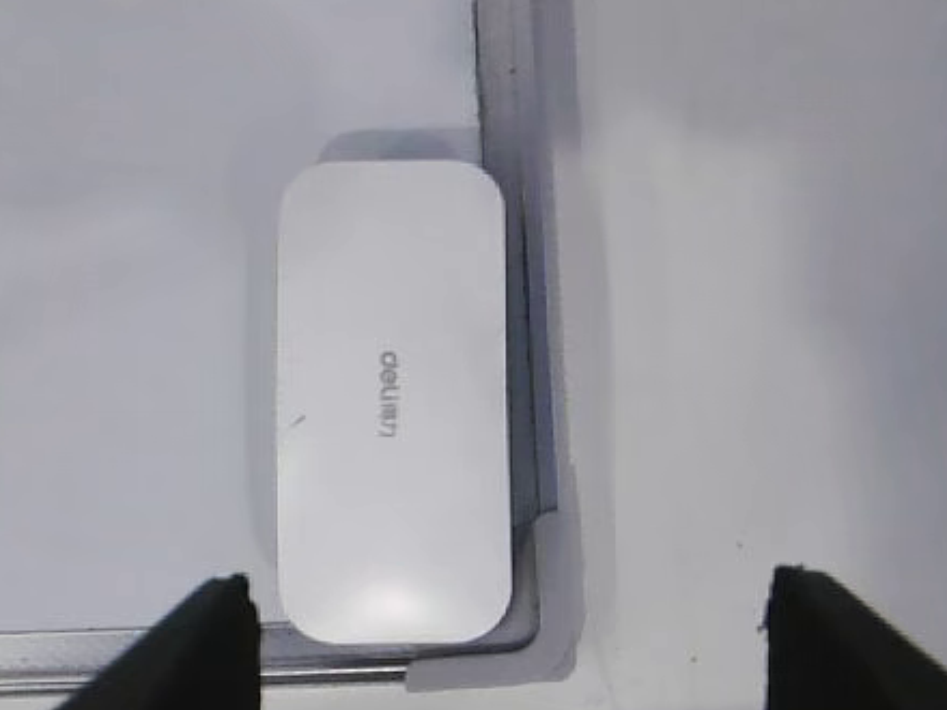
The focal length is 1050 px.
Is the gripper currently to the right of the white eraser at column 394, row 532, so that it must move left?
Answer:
yes
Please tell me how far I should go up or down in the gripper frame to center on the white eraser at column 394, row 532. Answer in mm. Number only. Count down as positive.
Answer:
66
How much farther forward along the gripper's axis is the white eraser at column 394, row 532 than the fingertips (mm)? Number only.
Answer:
137
